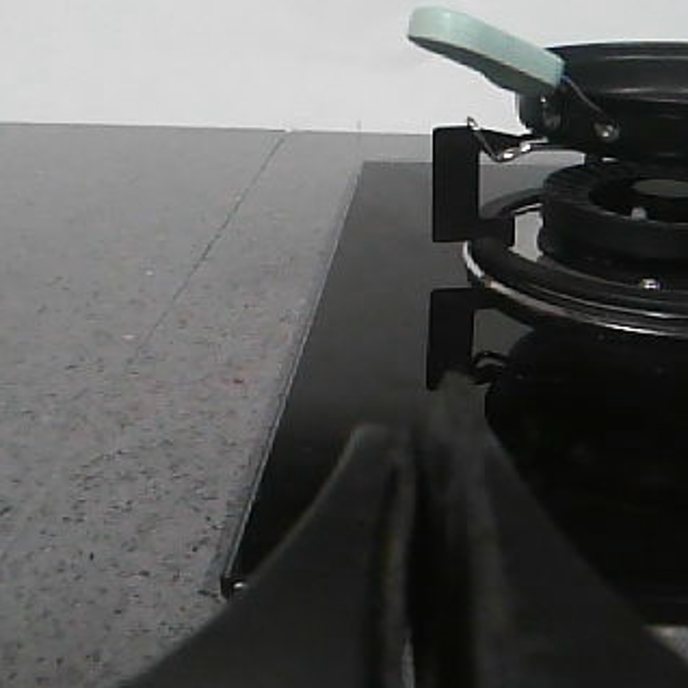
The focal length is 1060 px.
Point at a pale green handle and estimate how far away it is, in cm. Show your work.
Location: (481, 44)
Edge pixels: (412, 18), (562, 86)
Size in pixels = √((562 − 412)² + (86 − 18)²) = 165 px
True size ≈ 5.9 cm
Distance from the camera = focal length × true size ÷ size in pixels = 1060 × 5.9 ÷ 165 = 37.9 cm
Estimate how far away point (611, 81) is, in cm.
52.3
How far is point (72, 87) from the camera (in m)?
0.731
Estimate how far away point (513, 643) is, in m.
0.074
